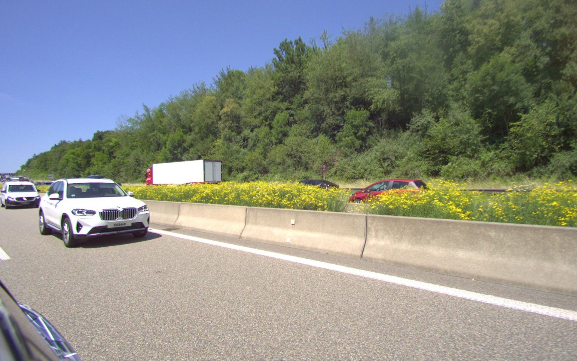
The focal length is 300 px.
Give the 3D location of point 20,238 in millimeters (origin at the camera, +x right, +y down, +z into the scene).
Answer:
(-7546, 1644, 8574)

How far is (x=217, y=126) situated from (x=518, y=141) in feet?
201

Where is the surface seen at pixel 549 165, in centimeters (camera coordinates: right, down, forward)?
(2389, -126, 2695)

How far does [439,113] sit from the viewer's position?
3688cm

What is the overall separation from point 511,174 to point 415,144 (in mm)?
10008

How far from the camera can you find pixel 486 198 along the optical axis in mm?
5868

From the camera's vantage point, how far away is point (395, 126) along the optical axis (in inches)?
1766

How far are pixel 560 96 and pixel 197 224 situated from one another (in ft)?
102

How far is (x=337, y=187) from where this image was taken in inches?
287

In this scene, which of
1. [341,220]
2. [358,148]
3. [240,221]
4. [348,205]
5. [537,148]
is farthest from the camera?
[358,148]

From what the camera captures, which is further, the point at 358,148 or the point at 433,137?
the point at 358,148

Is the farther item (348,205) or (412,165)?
(412,165)

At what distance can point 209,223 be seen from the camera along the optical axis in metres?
8.99

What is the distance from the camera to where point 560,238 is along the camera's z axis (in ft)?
13.0

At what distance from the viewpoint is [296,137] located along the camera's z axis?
1942 inches

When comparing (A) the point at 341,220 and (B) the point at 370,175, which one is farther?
(B) the point at 370,175

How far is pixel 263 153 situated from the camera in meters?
50.3

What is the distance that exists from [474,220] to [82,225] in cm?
926

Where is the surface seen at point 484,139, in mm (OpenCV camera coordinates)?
(20295, -3938, 30381)

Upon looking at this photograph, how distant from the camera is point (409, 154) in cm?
3660

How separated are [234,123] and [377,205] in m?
59.0

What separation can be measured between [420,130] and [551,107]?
12.8 metres

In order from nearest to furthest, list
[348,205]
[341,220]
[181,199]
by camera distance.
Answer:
[341,220], [348,205], [181,199]
